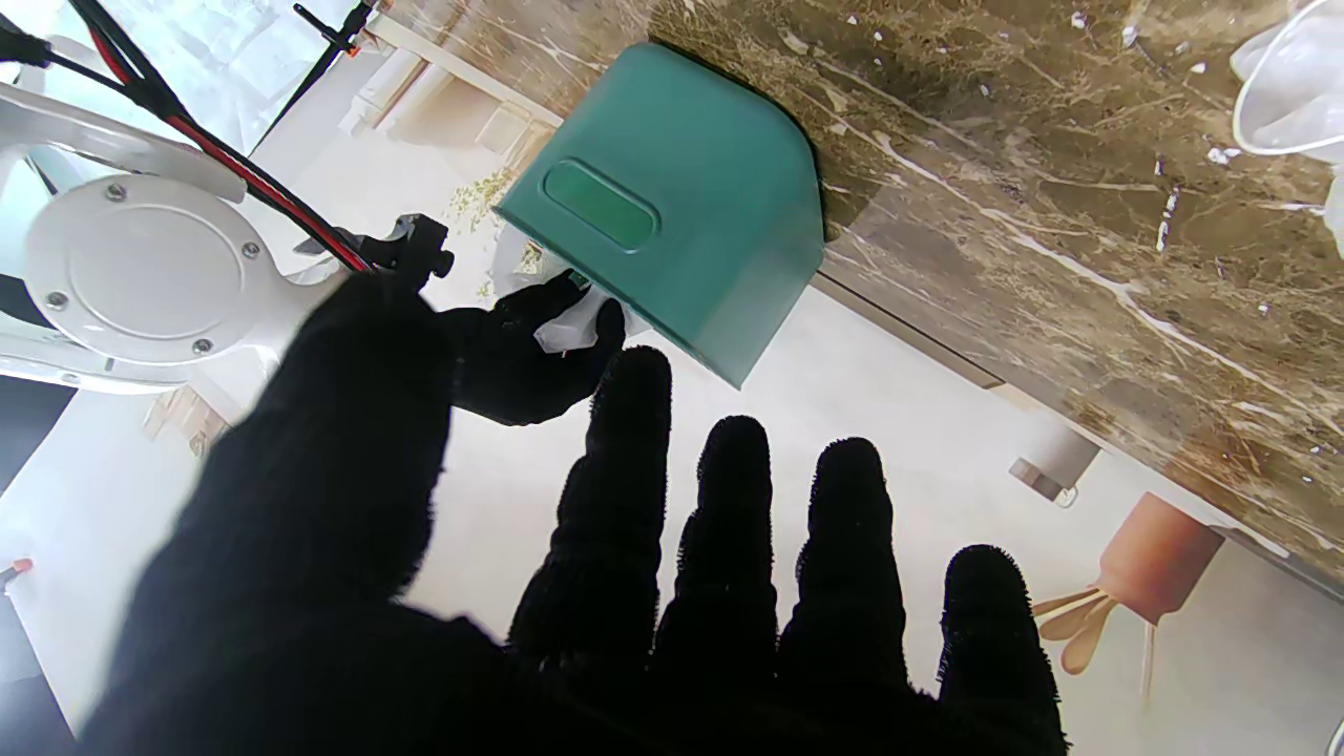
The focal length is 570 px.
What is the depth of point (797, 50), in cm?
27.1
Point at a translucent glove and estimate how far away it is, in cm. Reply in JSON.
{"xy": [1298, 79], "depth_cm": 13.5}
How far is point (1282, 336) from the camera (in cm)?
22.7
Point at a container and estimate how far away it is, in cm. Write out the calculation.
Pixel: (673, 204)
Opposite edges: (617, 296), (763, 96)
Size in the image = √((763 − 617)² + (296 − 96)²) = 248 px
Physical size ≈ 14.2 cm
Distance from the camera = focal length × physical size ÷ size in the image = 570 × 14.2 ÷ 248 = 32.6 cm
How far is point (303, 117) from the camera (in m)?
1.03
